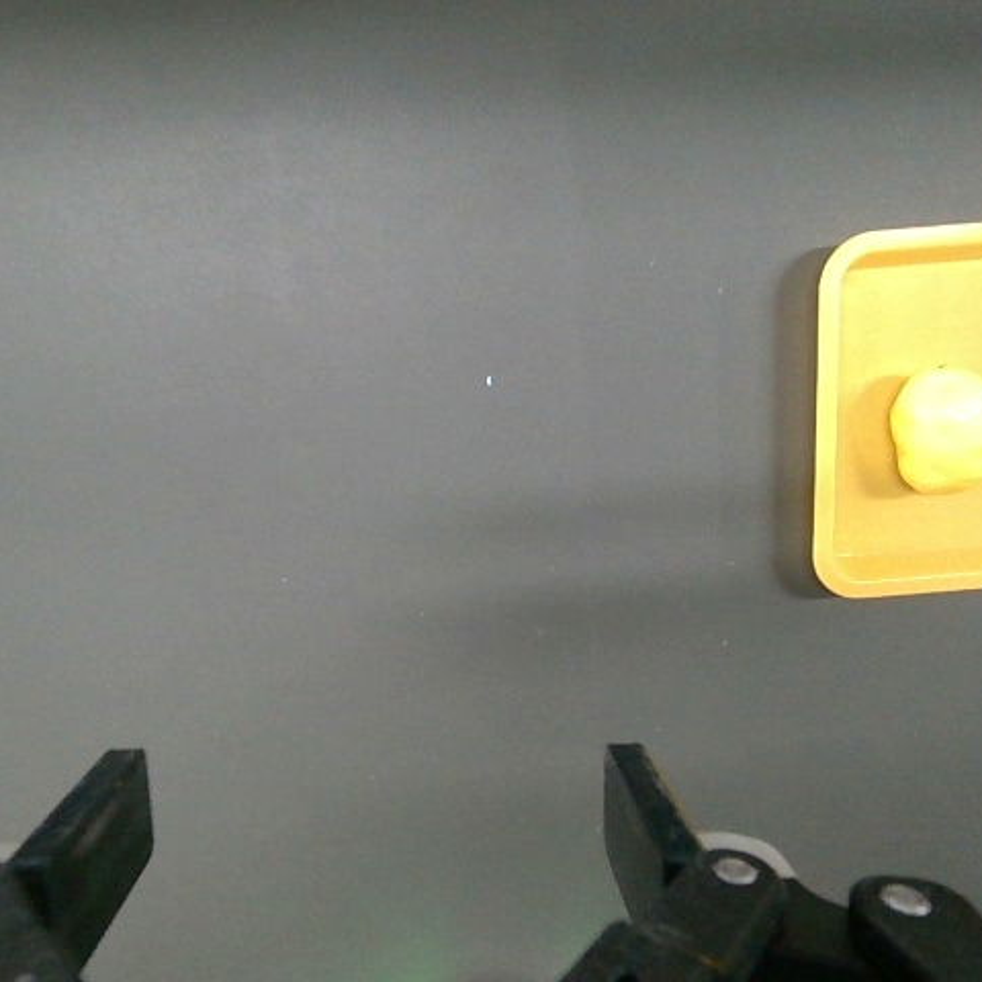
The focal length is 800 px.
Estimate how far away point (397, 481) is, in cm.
60.2
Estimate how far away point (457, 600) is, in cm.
62.3
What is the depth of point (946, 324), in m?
0.572
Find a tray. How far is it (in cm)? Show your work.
Pixel: (980, 297)
Edges: (946, 226), (946, 590)
Size in pixels = 590 − 226 = 364 px
True size ≈ 26.8 cm
Distance from the camera = focal length × true size / size in pixels = 800 × 26.8 / 364 = 58.9 cm
